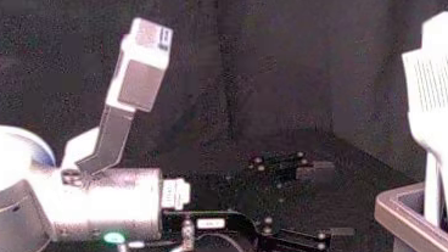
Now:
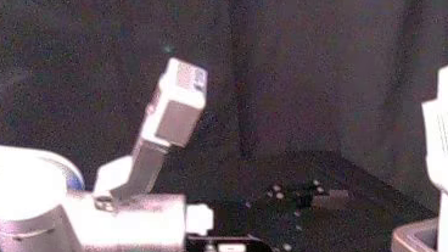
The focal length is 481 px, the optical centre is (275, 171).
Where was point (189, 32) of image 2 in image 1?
[171, 8]
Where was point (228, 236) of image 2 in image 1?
[206, 210]
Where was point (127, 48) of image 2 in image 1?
[107, 26]
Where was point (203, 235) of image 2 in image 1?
[180, 210]
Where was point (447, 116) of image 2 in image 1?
[429, 64]
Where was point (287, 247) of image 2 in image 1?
[269, 220]
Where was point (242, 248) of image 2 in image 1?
[222, 223]
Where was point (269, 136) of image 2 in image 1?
[258, 116]
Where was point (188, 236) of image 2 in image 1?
[163, 211]
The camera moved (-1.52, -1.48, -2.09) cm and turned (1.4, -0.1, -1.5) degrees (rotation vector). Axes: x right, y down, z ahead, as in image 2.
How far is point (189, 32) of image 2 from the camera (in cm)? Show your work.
Same point in image 1: (171, 8)
Lens distortion: small
With the camera's turn undone = (171, 8) rotated by (-1.4, 0.1, 1.5) degrees = (177, 18)
Disparity in y = 18 - 32 = -14 px
Pixels from centre = 18 - 171 = -153 px
Depth = (focal length * move down - pixels from centre * move ahead) / disparity = (481 * (-1.48) - (-153) * (-2.09)) / (-14) = (-711.88 - 319.77) / (-14) = -1031.65 / (-14) = 73.7 cm
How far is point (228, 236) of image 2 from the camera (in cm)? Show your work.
Same point in image 1: (206, 210)
Lens distortion: small
With the camera's turn undone = (206, 210) rotated by (-1.4, 0.1, 1.5) degrees = (206, 220)
Disparity in x = 206 - 228 = -22 px
Pixels from centre = 206 - 275 = -69 px
Depth = (focal length * move right - pixels from centre * move ahead) / disparity = (481 * (-1.52) - (-69) * (-2.09)) / (-22) = (-731.12 - 144.21) / (-22) = -875.33 / (-22) = 39.8 cm
